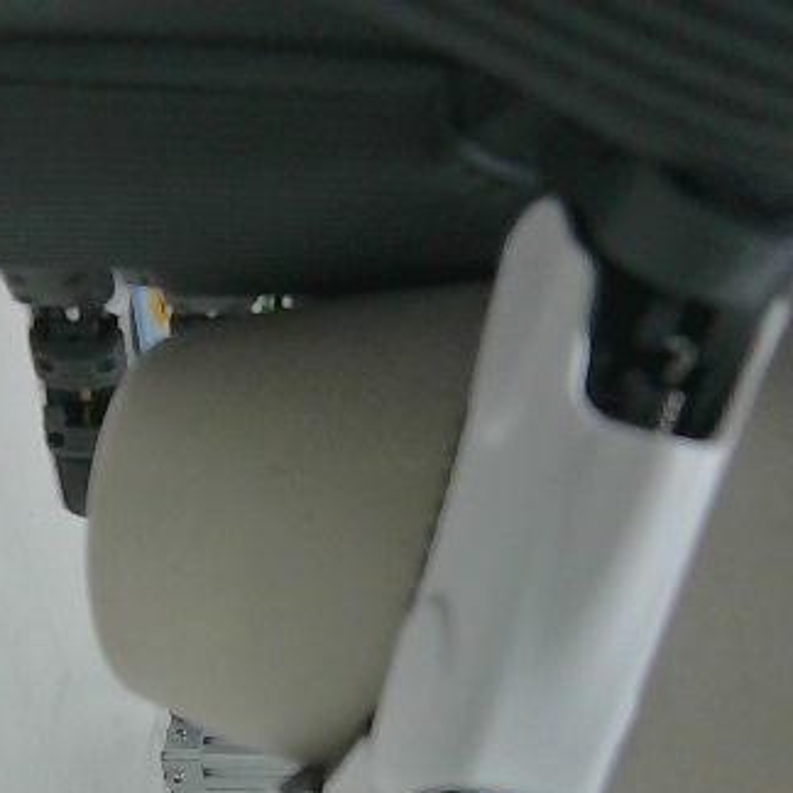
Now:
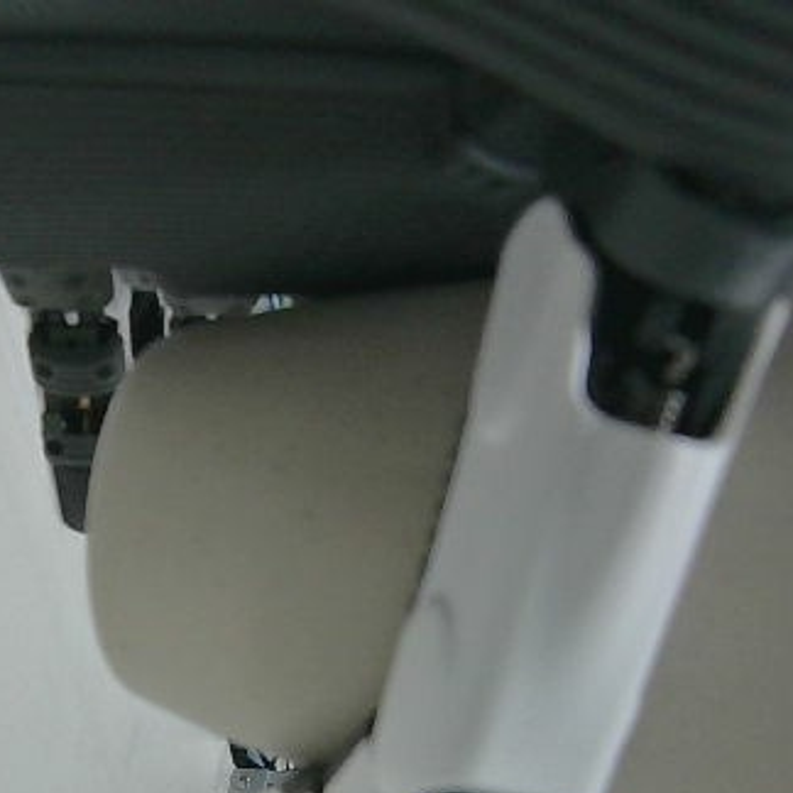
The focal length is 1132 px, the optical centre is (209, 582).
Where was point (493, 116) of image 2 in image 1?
on the gripper
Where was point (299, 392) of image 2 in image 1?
moved
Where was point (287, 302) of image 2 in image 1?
moved
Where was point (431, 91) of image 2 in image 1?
on the gripper
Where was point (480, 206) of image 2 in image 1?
on the gripper
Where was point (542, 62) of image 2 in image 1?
on the gripper
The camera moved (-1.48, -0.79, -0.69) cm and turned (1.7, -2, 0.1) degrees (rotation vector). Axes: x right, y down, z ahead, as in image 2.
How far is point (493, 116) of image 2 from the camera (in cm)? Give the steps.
In image 1: it moves with the camera, so can't triangulate
Depth by eye ≈ 7.3 cm
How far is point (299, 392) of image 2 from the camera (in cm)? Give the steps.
In image 1: it moved, so can't triangulate
Depth by eye ≈ 9.8 cm
